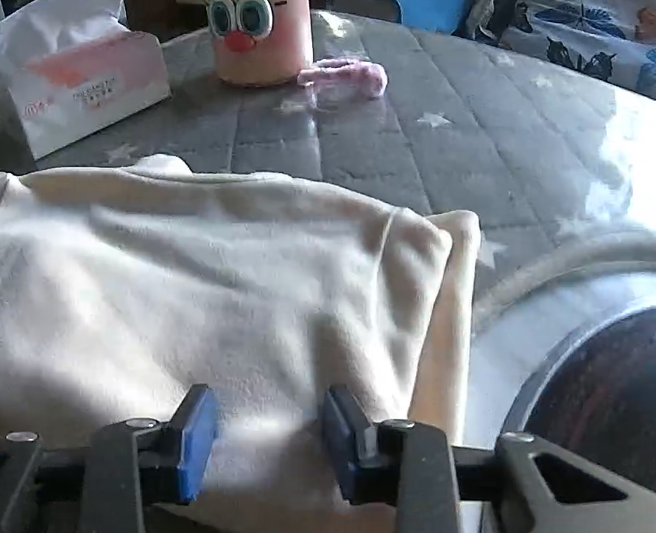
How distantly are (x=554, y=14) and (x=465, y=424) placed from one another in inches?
61.39

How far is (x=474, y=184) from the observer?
302mm

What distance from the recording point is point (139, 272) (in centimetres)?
21.9

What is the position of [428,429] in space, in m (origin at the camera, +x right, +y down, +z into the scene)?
(0.019, 0.030, 0.098)

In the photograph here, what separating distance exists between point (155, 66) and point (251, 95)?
0.254 feet

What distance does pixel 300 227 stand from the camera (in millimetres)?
237

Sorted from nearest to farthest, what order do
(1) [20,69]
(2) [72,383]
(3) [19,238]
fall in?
(2) [72,383]
(3) [19,238]
(1) [20,69]

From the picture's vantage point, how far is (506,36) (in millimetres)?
1394

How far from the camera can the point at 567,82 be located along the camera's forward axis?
0.42 metres

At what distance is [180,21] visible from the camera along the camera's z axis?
2988mm

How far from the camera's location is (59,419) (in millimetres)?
158

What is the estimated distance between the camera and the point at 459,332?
19.6 cm

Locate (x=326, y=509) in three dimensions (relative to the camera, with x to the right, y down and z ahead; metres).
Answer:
(0.001, 0.065, 0.137)

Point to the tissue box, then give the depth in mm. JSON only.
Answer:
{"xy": [90, 90], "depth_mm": 352}

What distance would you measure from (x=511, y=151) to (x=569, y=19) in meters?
1.34

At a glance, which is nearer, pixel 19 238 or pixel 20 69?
pixel 19 238

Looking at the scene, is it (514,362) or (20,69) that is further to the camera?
(20,69)

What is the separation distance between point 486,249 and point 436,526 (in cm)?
20.7
